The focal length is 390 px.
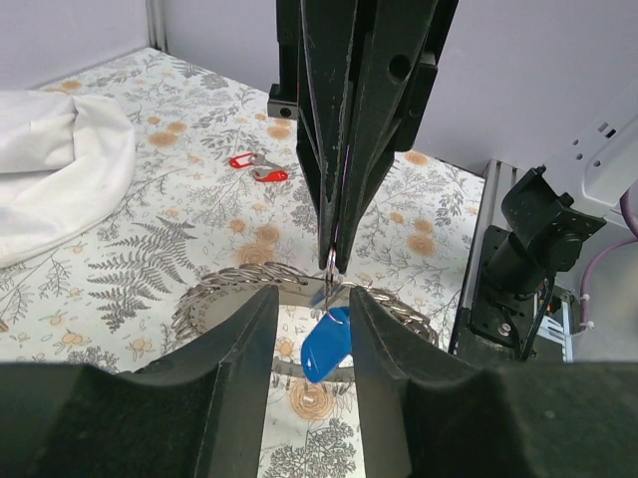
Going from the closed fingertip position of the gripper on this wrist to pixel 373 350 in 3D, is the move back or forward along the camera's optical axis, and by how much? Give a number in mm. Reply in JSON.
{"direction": "back", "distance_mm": 61}

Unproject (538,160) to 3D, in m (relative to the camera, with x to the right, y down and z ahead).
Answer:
(0.393, -0.151, 0.695)

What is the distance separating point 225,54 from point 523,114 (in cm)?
58.4

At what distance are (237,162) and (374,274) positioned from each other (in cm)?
26.2

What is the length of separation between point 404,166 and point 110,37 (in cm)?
60.6

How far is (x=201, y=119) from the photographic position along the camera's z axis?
62.9cm

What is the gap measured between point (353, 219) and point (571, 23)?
24.40 inches

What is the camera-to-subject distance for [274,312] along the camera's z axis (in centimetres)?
13.5

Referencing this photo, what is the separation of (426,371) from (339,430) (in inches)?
11.59

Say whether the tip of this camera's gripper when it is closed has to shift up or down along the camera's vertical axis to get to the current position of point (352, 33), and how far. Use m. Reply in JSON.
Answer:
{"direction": "up", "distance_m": 0.092}

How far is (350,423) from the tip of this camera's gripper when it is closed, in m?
0.236

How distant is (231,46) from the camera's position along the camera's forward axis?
0.776 m

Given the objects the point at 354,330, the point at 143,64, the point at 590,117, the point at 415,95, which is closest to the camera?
the point at 354,330

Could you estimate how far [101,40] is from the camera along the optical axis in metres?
0.713

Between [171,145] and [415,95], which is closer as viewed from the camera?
[415,95]

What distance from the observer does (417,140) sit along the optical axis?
754 mm

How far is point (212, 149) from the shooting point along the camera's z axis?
22.74 inches

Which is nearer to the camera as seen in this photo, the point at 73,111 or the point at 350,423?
the point at 350,423

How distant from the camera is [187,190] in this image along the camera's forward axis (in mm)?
506

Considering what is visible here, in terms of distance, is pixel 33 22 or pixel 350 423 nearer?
pixel 350 423

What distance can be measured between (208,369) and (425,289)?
42.1 cm

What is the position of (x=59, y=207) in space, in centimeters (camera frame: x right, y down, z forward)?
(-28.9, -4.0, 42.4)

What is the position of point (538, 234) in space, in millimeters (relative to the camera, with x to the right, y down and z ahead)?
(218, -10, 386)

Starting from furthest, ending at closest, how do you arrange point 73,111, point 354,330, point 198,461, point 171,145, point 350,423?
point 171,145
point 73,111
point 350,423
point 354,330
point 198,461

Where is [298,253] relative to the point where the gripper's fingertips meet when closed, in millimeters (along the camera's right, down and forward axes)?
(-24, -7, 318)

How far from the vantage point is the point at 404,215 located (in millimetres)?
556

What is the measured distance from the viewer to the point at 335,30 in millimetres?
134
